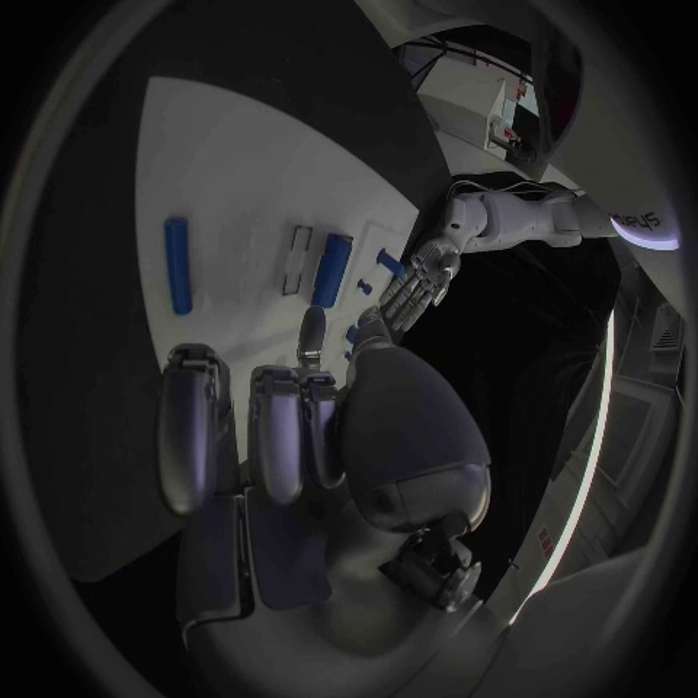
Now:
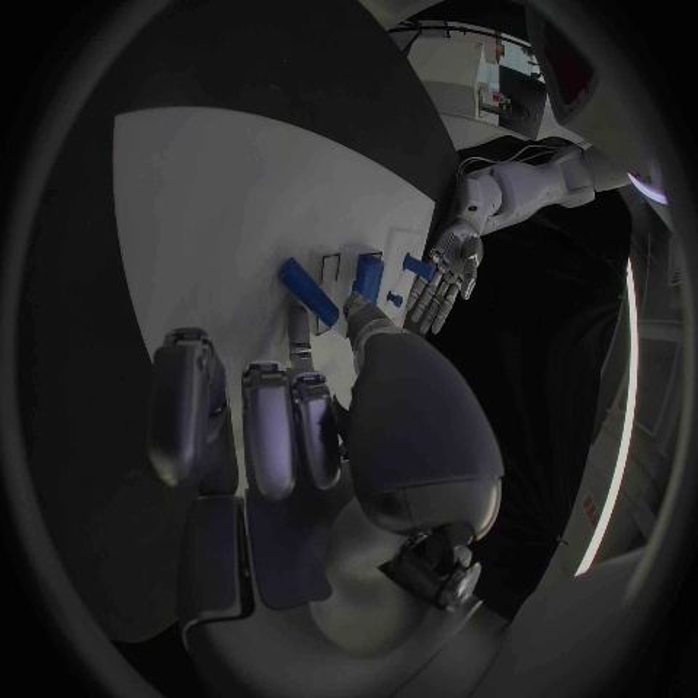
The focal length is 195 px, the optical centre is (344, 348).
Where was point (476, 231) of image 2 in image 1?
[457, 248]
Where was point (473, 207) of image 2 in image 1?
[456, 224]
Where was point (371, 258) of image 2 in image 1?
[341, 240]
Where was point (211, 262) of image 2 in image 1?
[204, 209]
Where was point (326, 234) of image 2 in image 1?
[303, 211]
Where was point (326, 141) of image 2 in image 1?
[315, 133]
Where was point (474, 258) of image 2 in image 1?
[449, 270]
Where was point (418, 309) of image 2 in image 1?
[392, 306]
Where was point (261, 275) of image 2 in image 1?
[242, 230]
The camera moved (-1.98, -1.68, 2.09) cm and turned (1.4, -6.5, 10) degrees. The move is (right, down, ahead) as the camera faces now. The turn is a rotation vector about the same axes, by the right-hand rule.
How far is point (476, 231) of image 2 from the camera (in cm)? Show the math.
Same point in image 1: (457, 248)
Lens distortion: too large to triangulate
Depth ≈ 31.0 cm
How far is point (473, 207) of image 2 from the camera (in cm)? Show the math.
Same point in image 1: (456, 224)
Lens distortion: too large to triangulate
Depth ≈ 28.0 cm
